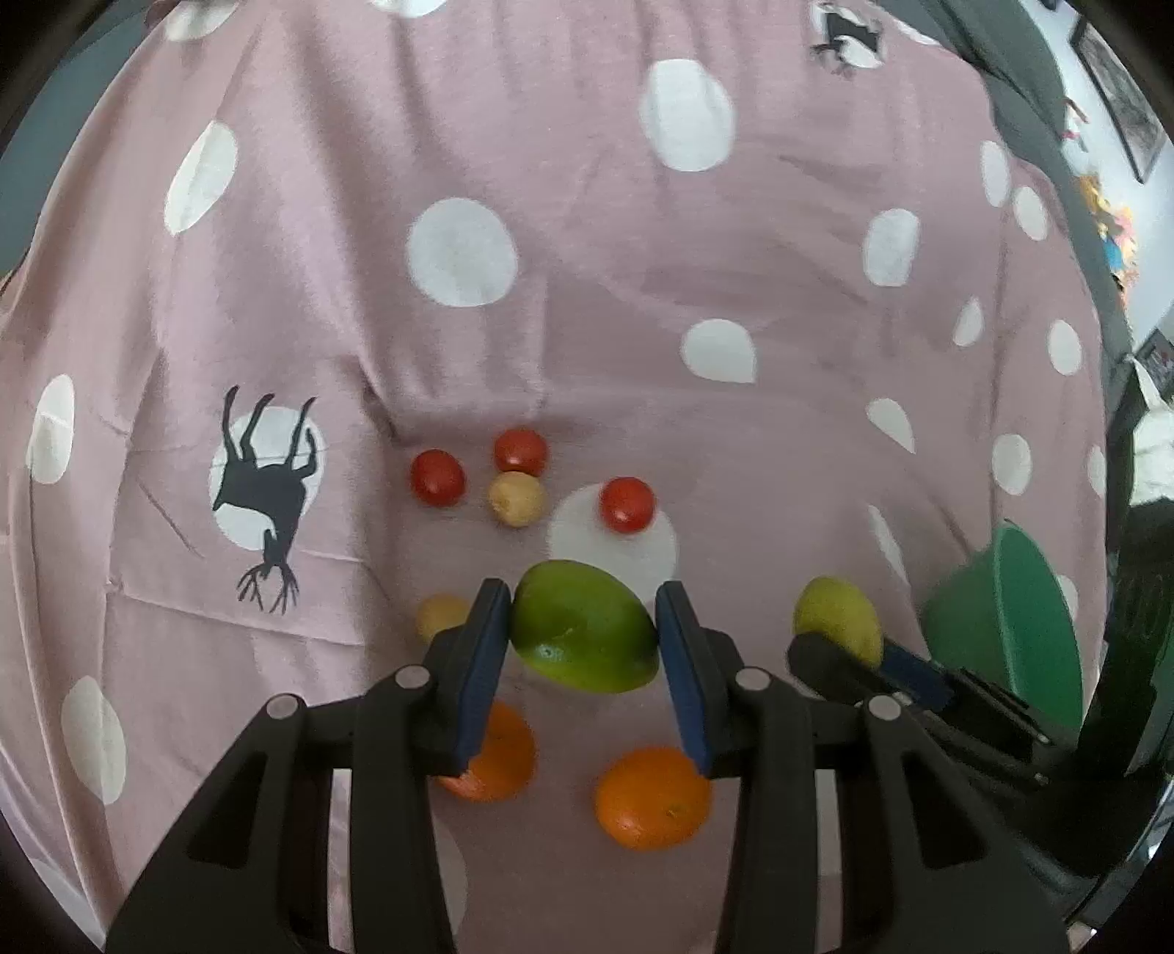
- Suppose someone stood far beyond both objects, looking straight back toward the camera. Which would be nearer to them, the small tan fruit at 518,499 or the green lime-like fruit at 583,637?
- the small tan fruit
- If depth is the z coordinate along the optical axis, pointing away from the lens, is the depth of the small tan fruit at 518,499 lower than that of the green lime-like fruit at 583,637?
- no
